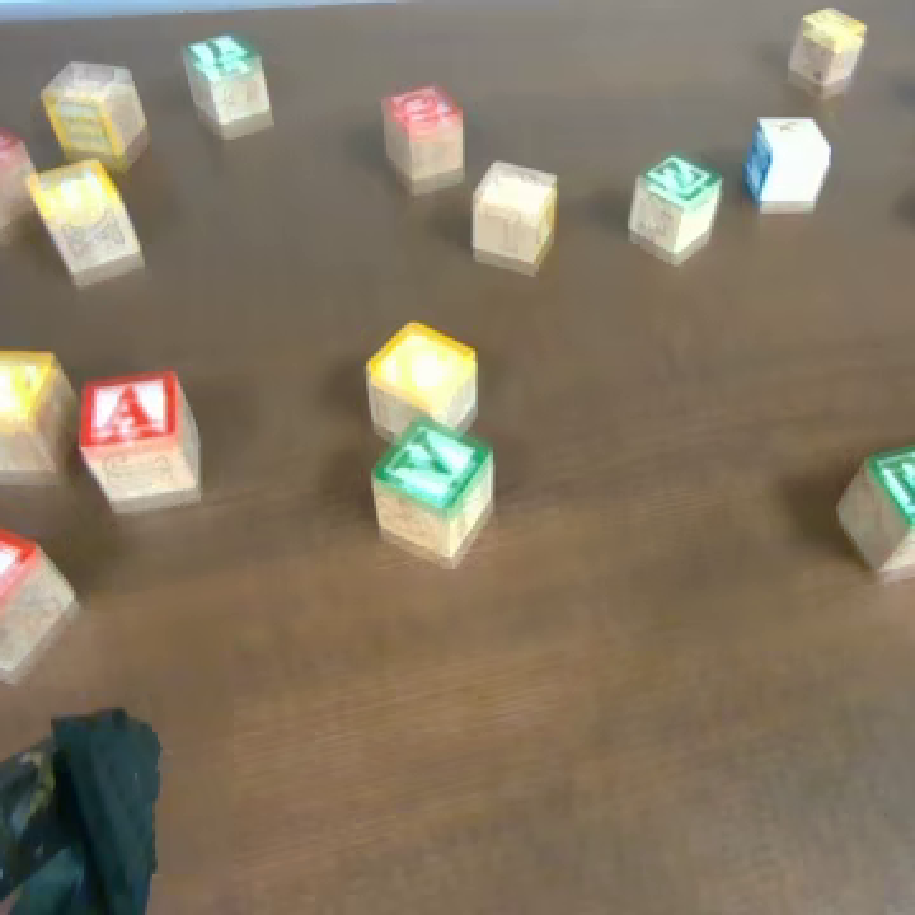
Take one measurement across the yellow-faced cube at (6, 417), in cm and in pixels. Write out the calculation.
Physical size ≈ 4.6 cm
Edges: (6, 352), (6, 481)
Size in pixels = 481 - 352 = 129 px
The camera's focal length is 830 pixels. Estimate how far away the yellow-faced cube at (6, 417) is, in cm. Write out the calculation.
Depth = focal length · physical size / size in pixels = 830 · 4.6 / 129 = 29.6 cm
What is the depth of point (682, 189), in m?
0.382
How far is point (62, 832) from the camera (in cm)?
7.5
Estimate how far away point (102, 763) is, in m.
0.079
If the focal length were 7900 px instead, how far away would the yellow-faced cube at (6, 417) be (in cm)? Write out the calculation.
Depth = focal length · physical size / size in pixels = 7900 · 4.6 / 129 = 281.7 cm
